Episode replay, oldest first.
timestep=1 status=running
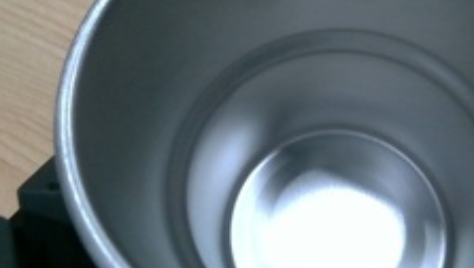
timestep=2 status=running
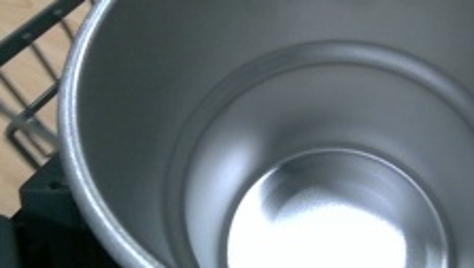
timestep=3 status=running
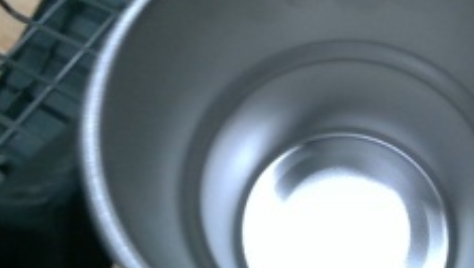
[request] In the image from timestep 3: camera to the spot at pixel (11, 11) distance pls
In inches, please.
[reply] Relative to the camera, the spot at pixel (11, 11) sits at a depth of 8.2 inches.
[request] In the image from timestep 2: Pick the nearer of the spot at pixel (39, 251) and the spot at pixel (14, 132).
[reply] Depth-wise, of the spot at pixel (39, 251) and the spot at pixel (14, 132), the nearer is the spot at pixel (39, 251).
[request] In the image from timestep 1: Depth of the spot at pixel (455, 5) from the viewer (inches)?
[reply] The spot at pixel (455, 5) has a depth from the camera of 2.6 inches.
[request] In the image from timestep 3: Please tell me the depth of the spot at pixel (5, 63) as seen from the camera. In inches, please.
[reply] From where the picture was taken, the spot at pixel (5, 63) is about 8.2 inches away.
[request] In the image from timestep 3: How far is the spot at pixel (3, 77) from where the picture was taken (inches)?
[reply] The distance between the lens and the spot at pixel (3, 77) is 8.6 inches.
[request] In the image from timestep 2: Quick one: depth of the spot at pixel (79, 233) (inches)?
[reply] The photo places the spot at pixel (79, 233) at a depth of 2.8 inches.
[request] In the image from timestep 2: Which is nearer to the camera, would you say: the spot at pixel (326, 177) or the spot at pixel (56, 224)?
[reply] Comparing the spot at pixel (326, 177) and the spot at pixel (56, 224), the smaller distance from the camera belongs to the spot at pixel (56, 224).
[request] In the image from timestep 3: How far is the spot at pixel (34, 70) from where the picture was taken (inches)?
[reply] The spot at pixel (34, 70) lies at roughly 8.4 inches from the camera.
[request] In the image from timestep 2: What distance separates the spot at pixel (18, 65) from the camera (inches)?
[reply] The camera is separated from the spot at pixel (18, 65) by 14.5 inches.
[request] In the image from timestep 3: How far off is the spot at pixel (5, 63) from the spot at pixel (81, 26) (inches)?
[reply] A straight line from the spot at pixel (81, 26) to the spot at pixel (5, 63) would be 1.4 inches long.
